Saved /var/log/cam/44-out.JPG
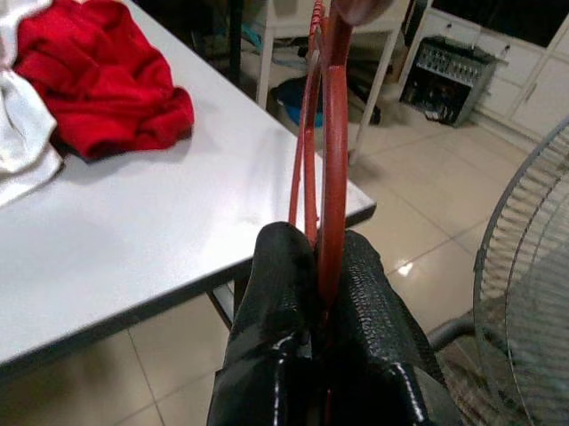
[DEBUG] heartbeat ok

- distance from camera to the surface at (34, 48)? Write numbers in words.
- ten inches
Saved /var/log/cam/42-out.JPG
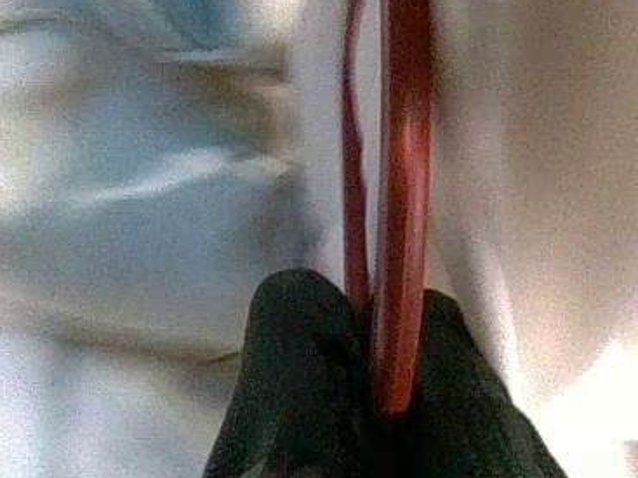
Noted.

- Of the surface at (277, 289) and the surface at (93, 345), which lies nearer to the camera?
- the surface at (277, 289)
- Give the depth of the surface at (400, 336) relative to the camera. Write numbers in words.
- three inches
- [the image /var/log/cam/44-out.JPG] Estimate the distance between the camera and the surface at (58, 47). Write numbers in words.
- ten inches
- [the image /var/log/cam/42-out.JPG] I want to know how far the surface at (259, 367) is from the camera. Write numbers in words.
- three inches
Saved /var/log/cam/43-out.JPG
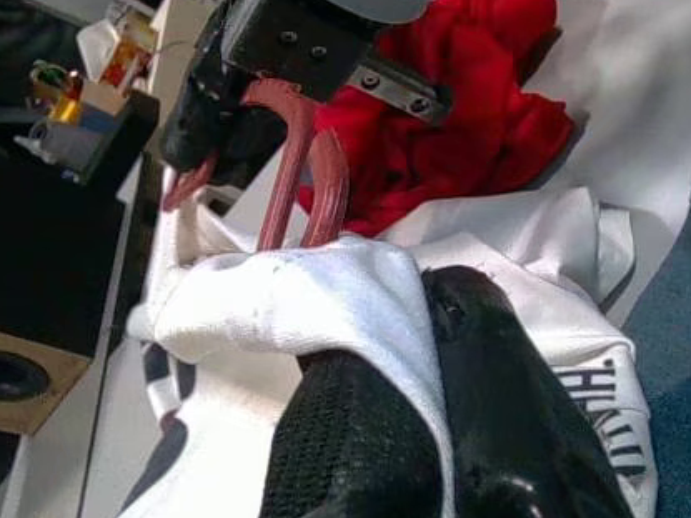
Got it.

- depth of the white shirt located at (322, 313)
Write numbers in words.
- three inches
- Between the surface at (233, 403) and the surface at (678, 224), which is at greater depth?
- the surface at (678, 224)
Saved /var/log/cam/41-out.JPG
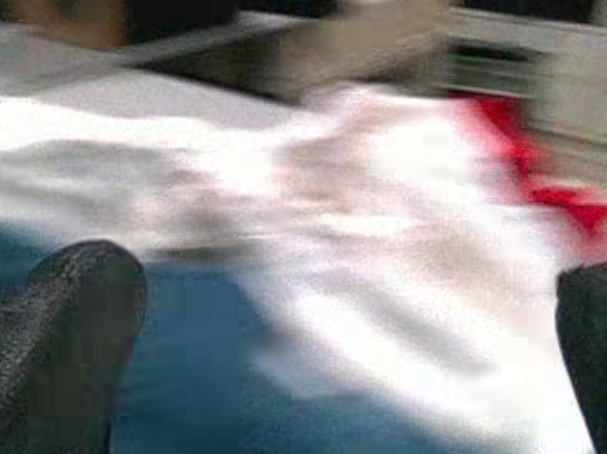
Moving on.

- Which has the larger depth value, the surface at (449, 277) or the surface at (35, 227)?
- the surface at (35, 227)
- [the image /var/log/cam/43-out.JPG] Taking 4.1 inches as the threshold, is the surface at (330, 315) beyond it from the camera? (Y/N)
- N
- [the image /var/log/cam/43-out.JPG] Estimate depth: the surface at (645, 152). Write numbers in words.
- ten inches
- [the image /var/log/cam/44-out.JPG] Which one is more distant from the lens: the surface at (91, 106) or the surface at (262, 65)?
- the surface at (262, 65)
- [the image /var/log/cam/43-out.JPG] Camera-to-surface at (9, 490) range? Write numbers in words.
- thirty-six inches
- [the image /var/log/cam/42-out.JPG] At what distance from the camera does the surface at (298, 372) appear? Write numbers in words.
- three inches
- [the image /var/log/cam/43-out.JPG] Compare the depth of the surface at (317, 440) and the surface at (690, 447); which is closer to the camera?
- the surface at (317, 440)
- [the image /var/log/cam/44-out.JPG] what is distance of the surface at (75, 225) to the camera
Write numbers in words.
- nine inches
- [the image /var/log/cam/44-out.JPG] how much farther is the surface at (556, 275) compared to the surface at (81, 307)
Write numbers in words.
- five inches
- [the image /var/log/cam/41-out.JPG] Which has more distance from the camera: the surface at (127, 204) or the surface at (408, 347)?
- the surface at (127, 204)
